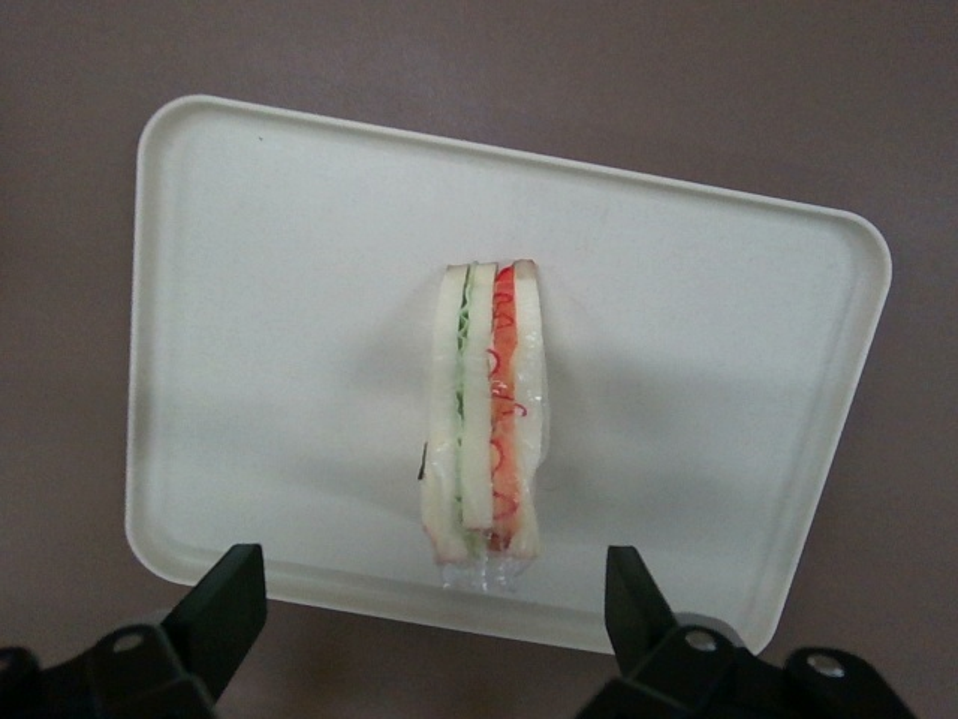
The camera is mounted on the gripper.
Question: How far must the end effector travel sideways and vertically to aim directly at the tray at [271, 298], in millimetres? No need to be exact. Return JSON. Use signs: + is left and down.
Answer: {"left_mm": 98, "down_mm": -64}

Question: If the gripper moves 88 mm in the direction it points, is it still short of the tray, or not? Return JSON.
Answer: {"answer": true}

